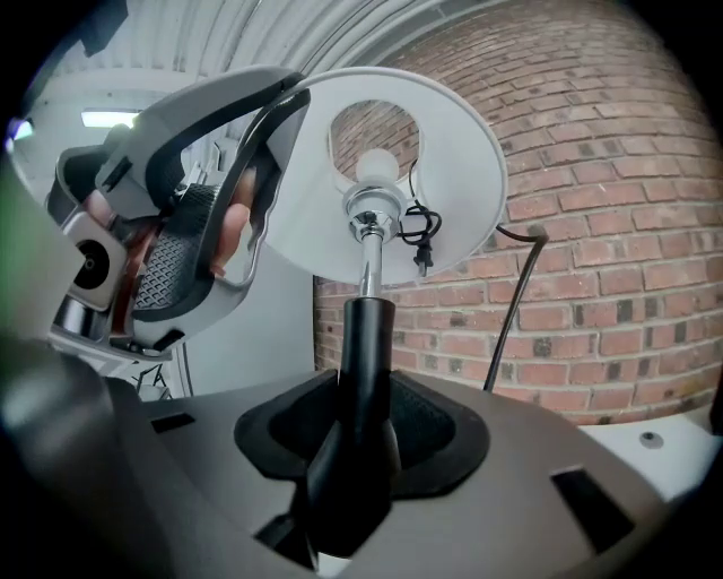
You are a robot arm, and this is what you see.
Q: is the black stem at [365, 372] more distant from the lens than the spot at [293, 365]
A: no
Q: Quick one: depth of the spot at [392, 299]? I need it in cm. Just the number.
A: 52.3
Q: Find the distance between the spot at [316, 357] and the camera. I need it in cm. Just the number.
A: 83.0
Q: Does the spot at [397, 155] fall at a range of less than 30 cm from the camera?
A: no
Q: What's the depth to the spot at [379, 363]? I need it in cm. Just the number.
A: 9.9
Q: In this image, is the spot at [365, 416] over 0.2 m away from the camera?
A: no
